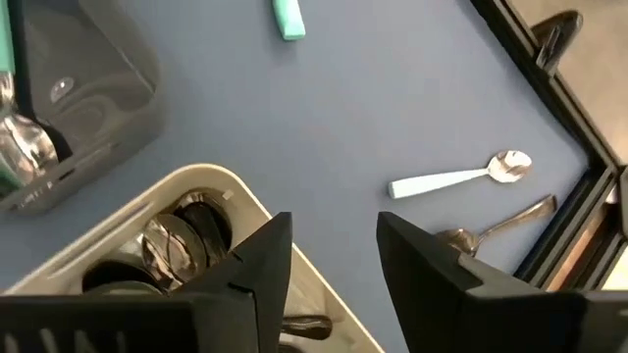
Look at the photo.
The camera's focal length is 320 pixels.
depth from camera for the spot at (456,178)
About 28.9 cm

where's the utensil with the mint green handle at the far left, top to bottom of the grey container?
in the grey container

Estimate depth: the all-silver spoon at (500,225).
About 30.3 cm

Between the surface at (284,276) and the surface at (421,92), what's closest to the camera?
The surface at (284,276)

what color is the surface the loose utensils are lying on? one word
Grey

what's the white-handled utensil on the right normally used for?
It's used for scooping up and eating or stirring food.

Range to the surface at (288,190)?
About 25.0 cm

